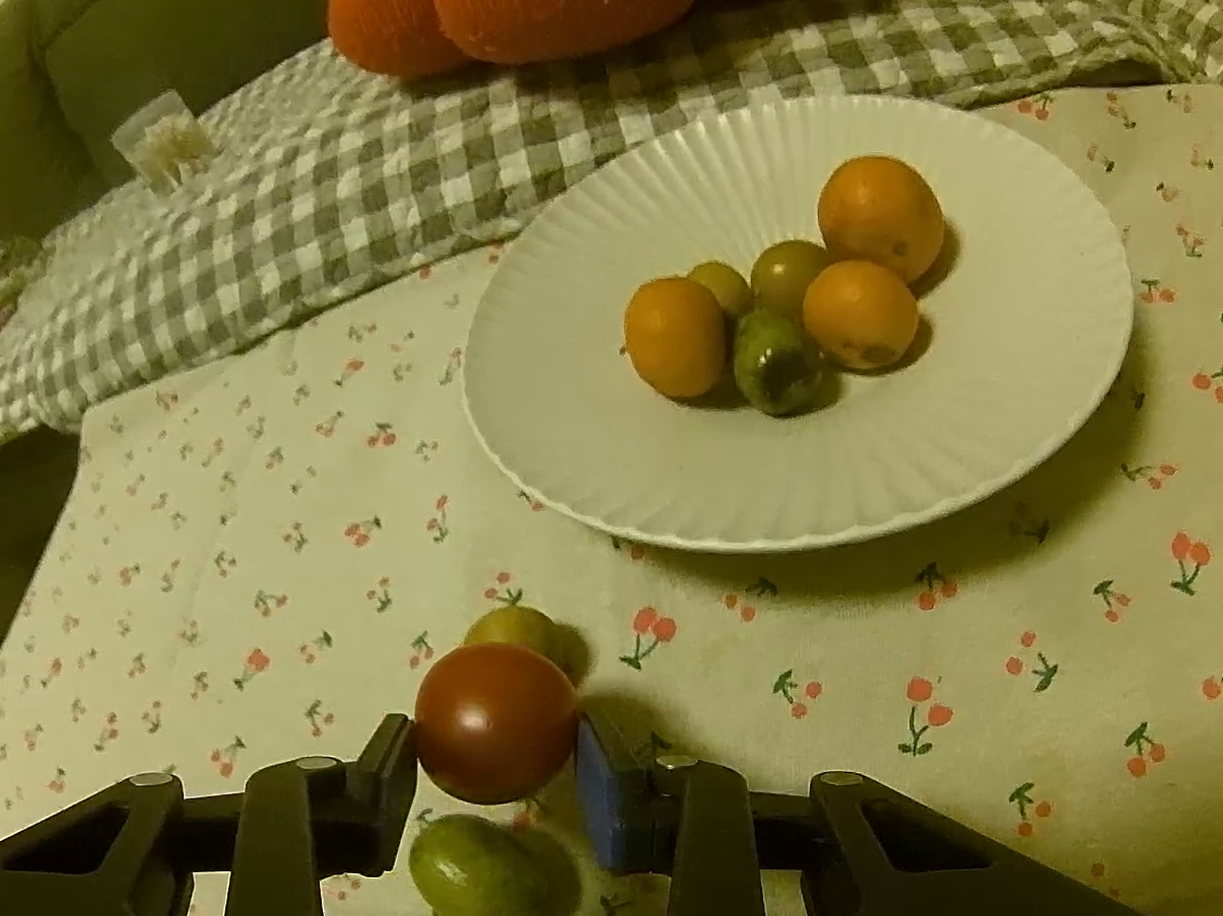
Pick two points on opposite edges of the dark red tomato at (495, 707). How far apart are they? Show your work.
Real size: about 3.0 cm
Endpoints: (495, 644), (495, 803)
Size in the image = 803 - 644 = 159 px
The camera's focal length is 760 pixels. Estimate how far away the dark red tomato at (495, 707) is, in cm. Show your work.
Depth = focal length * real size / size in the image = 760 * 3.0 / 159 = 14.3 cm
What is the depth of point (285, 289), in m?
0.39
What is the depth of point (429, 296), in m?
0.35
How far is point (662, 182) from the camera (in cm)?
26.9
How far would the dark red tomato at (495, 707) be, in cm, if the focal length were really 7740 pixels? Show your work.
Depth = focal length * real size / size in the image = 7740 * 3.0 / 159 = 146.0 cm
